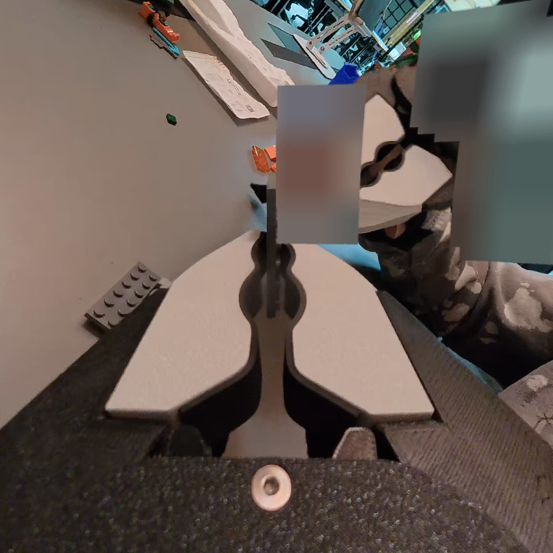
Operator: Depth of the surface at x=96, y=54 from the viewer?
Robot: ~262 mm.
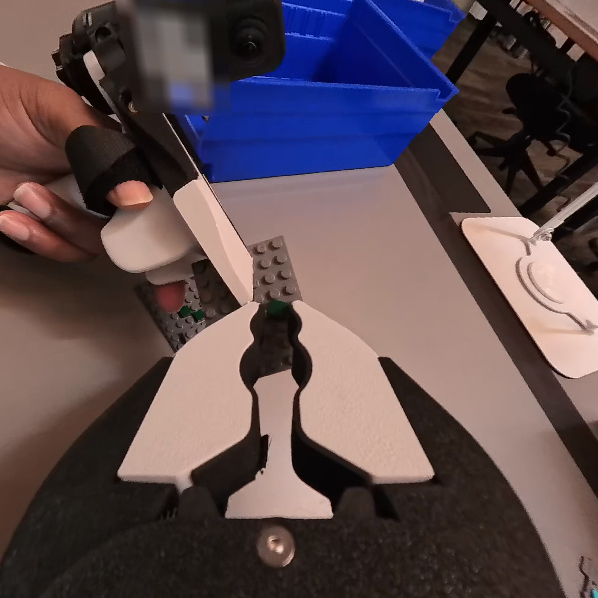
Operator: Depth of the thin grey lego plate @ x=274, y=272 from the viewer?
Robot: ~152 mm.
